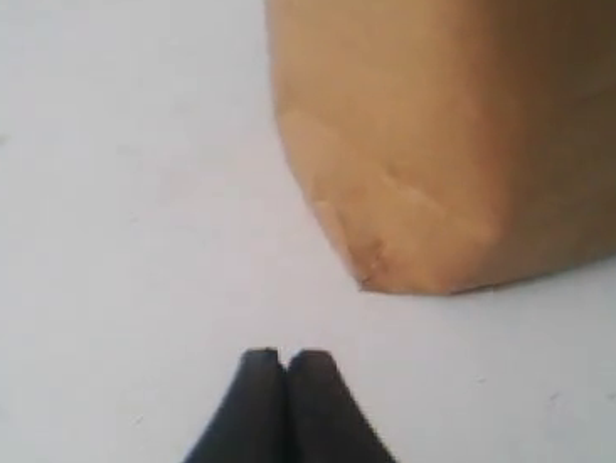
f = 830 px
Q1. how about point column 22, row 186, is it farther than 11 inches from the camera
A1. yep

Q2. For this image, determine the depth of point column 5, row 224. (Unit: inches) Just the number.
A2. 18.2

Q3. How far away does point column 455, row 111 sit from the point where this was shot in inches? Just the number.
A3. 12.4

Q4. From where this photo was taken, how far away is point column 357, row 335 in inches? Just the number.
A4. 15.6

